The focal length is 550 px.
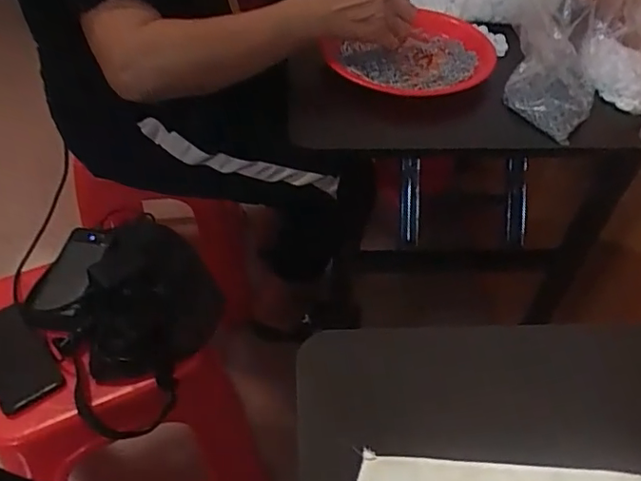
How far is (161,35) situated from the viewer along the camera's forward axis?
0.692 metres

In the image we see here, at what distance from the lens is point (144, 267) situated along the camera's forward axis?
32.45 inches

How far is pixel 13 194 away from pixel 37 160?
0.241 feet

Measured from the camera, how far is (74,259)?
2.845ft

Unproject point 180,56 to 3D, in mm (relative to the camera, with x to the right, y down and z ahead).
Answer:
(-183, -239, 720)

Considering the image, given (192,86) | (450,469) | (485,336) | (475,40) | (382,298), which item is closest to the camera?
(450,469)

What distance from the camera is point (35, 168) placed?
39.11 inches

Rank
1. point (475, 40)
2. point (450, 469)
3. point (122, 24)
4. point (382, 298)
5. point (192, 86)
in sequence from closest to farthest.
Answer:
point (450, 469) < point (122, 24) < point (192, 86) < point (475, 40) < point (382, 298)

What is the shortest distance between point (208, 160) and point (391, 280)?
380 millimetres

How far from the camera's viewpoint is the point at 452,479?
0.384 m

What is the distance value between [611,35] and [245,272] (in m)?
0.903

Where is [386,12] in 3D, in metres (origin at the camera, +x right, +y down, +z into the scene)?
(0.089, -0.308, 0.747)

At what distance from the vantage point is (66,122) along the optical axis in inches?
39.42

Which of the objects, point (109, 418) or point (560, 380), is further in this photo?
point (109, 418)

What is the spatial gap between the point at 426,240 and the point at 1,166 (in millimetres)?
768

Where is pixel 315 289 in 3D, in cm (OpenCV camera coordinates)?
(-1.2, 11.5, 130.0)

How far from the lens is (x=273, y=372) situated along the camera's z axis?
1399 mm

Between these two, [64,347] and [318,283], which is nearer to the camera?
[64,347]

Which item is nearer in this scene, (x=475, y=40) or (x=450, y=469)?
(x=450, y=469)

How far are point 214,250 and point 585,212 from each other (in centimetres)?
82.6

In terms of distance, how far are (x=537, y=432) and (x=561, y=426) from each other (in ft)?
0.072

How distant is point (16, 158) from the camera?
0.984 m

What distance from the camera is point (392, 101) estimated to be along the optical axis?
2.392ft
